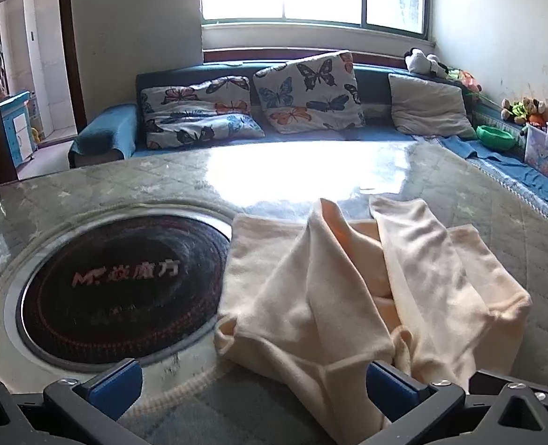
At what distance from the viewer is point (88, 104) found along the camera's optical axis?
184.6 centimetres

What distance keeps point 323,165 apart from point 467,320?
1.182 ft

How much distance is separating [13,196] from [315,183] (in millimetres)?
517

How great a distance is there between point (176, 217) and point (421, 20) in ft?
10.72

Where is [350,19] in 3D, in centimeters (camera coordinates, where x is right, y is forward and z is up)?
(65.7, 256.4, 175.6)

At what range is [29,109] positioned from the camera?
306.4cm

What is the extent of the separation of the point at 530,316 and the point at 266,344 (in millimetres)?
261

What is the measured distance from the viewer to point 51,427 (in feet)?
0.23

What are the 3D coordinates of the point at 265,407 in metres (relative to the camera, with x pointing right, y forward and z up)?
(-0.004, 0.191, -0.112)

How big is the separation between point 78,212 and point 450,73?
2.62m

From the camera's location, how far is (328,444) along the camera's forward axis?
16.8 centimetres

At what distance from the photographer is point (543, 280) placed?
0.31 m

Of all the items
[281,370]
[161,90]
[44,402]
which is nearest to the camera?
[44,402]

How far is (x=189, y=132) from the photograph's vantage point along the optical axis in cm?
161.0

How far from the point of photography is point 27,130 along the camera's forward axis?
2762 millimetres

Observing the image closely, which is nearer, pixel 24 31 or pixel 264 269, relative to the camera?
pixel 264 269

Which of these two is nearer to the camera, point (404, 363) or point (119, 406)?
point (119, 406)

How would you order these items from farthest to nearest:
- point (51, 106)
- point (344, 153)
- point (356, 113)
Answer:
point (51, 106)
point (356, 113)
point (344, 153)

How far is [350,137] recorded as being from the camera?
5.972 ft

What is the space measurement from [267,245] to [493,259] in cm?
23.7

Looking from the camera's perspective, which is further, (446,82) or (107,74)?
(446,82)

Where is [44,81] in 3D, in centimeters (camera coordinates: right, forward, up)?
(-271.8, 333.3, 185.8)

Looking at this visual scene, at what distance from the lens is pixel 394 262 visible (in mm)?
266
